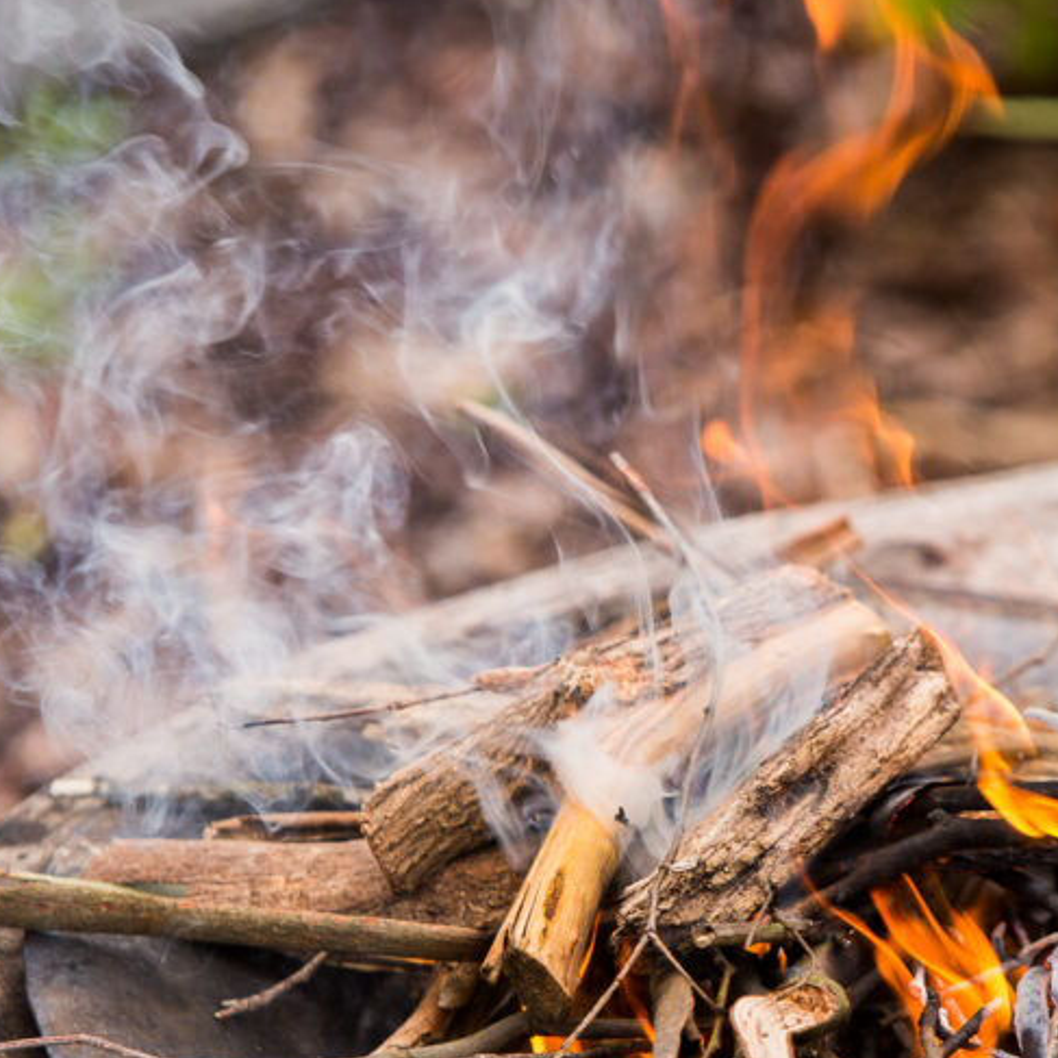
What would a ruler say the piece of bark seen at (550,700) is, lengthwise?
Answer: Approximately 13.5cm.
